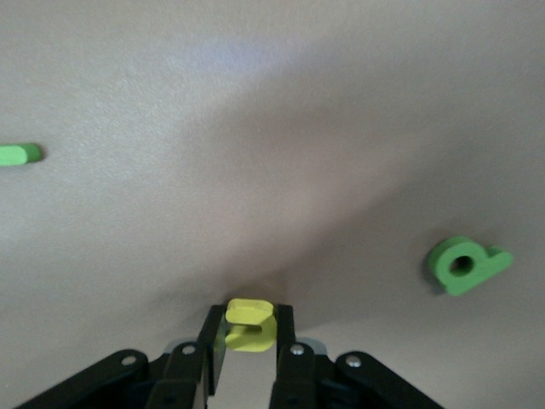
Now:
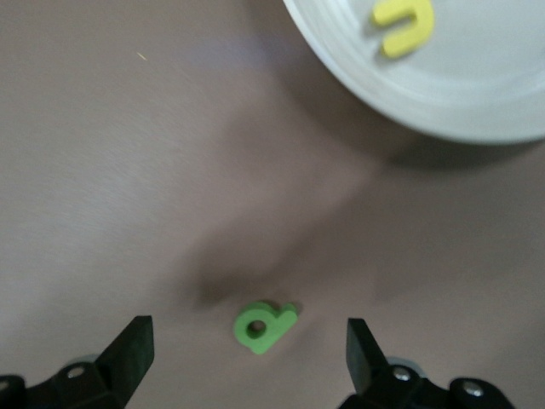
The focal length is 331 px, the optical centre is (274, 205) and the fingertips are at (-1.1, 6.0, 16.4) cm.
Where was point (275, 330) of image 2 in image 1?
[484, 270]
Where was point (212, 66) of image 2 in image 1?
out of view
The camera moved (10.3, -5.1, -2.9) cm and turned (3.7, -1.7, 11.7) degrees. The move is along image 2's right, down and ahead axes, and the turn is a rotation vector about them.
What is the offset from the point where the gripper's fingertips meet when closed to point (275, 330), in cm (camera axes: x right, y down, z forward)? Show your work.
In image 1: (484, 270)
Lens distortion: small
Corrected for the turn = (484, 270) rotated by (-3.7, 1.7, -11.7) degrees = (512, 247)
Disparity in x = 512 - 275 = 237 px
Pixels from centre = 512 - 274 = 238 px
Depth = (focal length · move right - pixels from centre · move ahead) / disparity = (331 · 10.3 - 238 · (-2.9)) / 237 = (3409.3 - (-690.2)) / 237 = 4099.5 / 237 = 17.3 cm
Right of the camera = (x - centre x) · depth / focal length = (275 - 274) · 17.3 / 331 = 0.1 cm
Down from the camera = (y - centre y) · depth / focal length = (330 - 205) · 17.3 / 331 = 6.5 cm
From the fingertips = (right, down, depth) - fingertips = (0.1, 6.5, 17.3) - (-1.1, 6.0, 16.4) = (1.2, 0.5, 0.9) cm
Would the fingertips close on that exact spot? maybe
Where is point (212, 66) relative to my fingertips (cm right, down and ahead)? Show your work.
In image 1: out of view, so can't triangulate
Estimated depth ≈ 15.5 cm
Right of the camera = (x - centre x) · depth / focal length = (212 - 274) · 15.5 / 331 = -2.9 cm
Down from the camera = (y - centre y) · depth / focal length = (66 - 205) · 15.5 / 331 = -6.5 cm
From the fingertips = (right, down, depth) - fingertips = (-2.9, -6.5, 15.5) - (-1.1, 6.0, 16.4) = (-1.8, -12.5, -0.9) cm
Would the fingertips close on that exact spot? no
